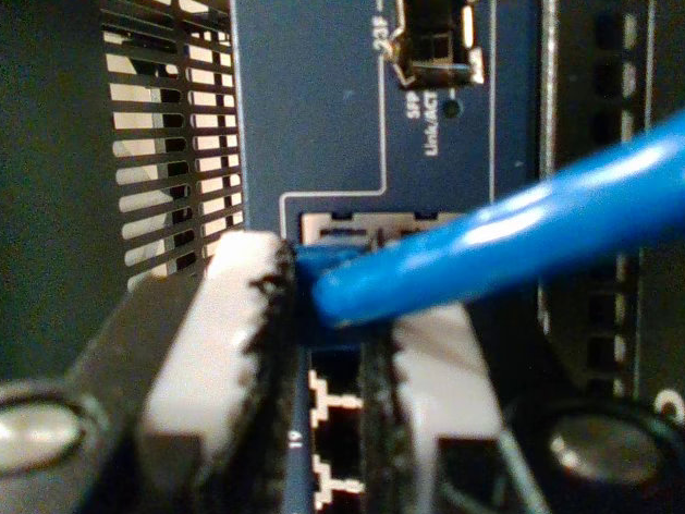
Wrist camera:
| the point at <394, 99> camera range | 9.4 cm. |
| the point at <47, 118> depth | 28.5 cm. |
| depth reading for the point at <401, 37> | 9.1 cm. |
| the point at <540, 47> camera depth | 8.6 cm. |
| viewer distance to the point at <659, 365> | 8.4 cm. |
